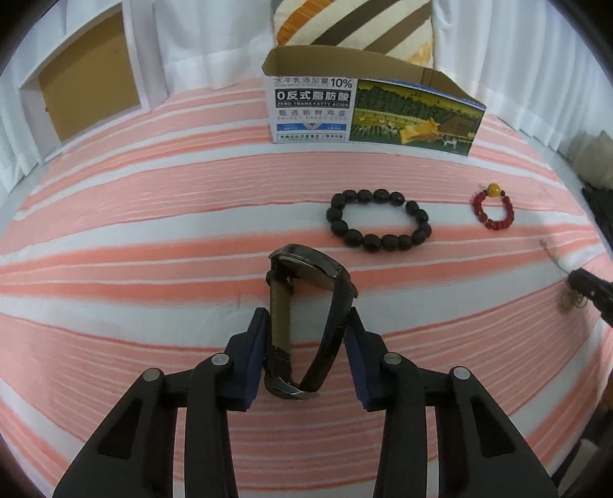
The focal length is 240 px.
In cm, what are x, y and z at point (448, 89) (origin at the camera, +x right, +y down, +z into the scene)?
(23.2, -26.4, 25.8)

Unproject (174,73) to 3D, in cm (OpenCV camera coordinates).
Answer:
(-31.2, -43.1, 37.8)

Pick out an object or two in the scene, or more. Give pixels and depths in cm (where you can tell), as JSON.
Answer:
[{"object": "watch", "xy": [306, 310], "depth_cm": 13.0}, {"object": "open white box", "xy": [82, 82]}, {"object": "black bead bracelet", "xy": [379, 220]}, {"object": "striped bed", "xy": [134, 238], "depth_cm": 15.8}, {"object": "pillow", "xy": [354, 28]}]

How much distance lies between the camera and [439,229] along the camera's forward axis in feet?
0.557

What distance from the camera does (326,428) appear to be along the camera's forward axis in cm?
9.1

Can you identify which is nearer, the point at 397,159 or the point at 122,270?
the point at 122,270

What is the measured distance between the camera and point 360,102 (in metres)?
0.201

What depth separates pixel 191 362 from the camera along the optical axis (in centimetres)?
10.8

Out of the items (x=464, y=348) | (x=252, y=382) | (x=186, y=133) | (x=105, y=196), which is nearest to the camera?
(x=252, y=382)

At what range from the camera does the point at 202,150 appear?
234 mm

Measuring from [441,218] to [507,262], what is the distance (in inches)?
3.01

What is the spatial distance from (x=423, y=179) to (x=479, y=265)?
0.343ft

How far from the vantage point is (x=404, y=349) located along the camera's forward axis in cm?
11.5

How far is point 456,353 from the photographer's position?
0.365 feet

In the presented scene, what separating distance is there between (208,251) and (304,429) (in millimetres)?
124

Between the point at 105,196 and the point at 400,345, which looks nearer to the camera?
the point at 400,345

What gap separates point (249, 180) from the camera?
0.198 meters

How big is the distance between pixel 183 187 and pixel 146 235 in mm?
60
